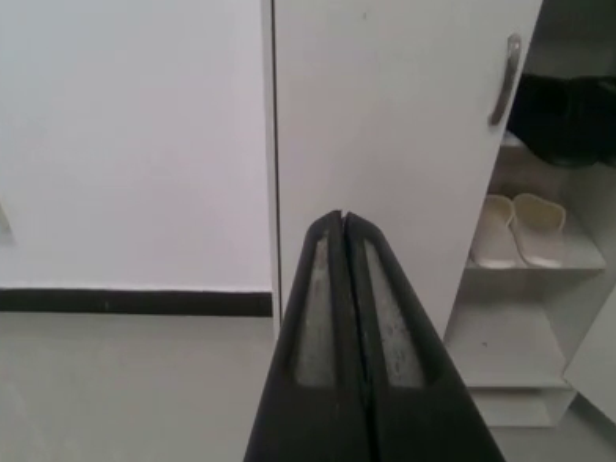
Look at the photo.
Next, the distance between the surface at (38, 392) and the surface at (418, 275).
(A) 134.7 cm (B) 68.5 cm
B
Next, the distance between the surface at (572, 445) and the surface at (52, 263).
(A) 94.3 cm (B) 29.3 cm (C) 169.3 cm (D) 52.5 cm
A
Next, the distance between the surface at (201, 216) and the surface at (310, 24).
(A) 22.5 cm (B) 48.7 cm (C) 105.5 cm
B
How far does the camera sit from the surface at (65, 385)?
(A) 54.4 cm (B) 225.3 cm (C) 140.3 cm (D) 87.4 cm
D
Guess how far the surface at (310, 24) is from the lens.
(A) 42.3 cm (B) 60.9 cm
A
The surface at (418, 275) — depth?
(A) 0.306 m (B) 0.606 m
B
